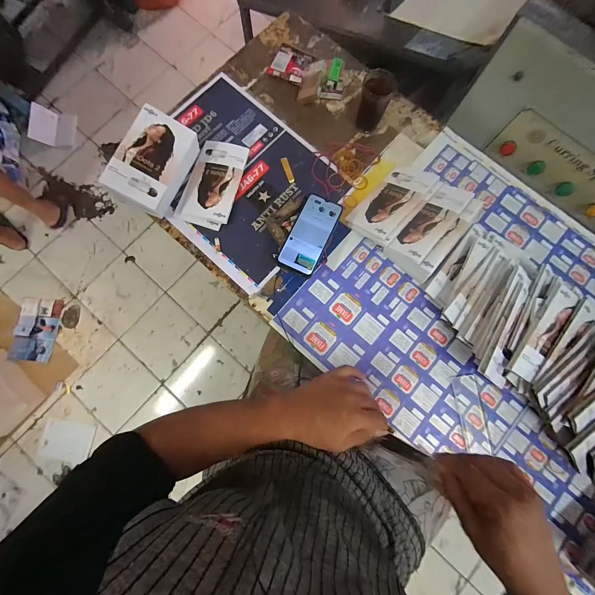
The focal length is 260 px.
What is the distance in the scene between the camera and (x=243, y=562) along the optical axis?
21.2 centimetres

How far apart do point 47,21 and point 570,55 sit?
2.368 metres

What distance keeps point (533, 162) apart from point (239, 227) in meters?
0.672

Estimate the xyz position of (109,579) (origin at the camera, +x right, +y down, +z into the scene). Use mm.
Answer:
(-122, 183, 171)

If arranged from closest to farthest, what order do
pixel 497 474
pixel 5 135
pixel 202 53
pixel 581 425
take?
1. pixel 497 474
2. pixel 581 425
3. pixel 5 135
4. pixel 202 53

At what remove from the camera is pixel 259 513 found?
270 mm

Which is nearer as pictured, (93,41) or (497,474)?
(497,474)

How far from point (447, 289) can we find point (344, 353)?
0.243m

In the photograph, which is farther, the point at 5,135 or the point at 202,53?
the point at 202,53

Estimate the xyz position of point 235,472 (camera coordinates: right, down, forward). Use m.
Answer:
(-0.083, 0.234, 0.353)

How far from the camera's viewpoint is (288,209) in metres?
0.519

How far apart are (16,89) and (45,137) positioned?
0.251 m

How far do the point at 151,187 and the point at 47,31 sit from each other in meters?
1.966

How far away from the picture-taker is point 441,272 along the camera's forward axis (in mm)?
536

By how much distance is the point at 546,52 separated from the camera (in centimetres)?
45.4

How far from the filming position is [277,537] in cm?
25.5

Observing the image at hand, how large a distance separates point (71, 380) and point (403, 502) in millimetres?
1415

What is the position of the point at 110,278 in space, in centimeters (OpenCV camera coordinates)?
(-89.2, -9.0, 126.0)

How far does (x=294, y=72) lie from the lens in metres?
0.608

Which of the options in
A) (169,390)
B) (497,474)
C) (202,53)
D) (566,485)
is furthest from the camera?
(202,53)

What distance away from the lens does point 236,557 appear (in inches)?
8.46

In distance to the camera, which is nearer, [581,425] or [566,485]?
[581,425]

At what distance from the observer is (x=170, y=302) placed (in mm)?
1250
